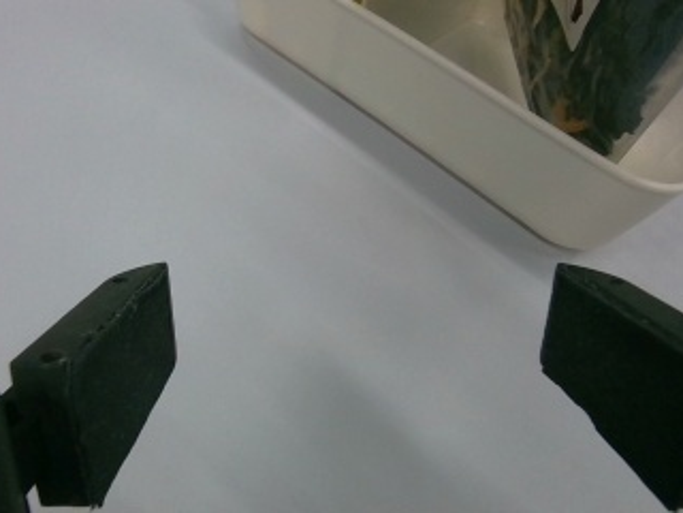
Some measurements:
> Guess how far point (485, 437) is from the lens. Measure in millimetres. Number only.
149
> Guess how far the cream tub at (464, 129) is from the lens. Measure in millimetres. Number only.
184
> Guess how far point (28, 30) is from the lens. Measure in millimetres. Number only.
211
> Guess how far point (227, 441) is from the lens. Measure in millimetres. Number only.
132
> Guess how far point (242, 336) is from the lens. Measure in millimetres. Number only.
150
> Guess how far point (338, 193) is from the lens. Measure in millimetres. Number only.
193
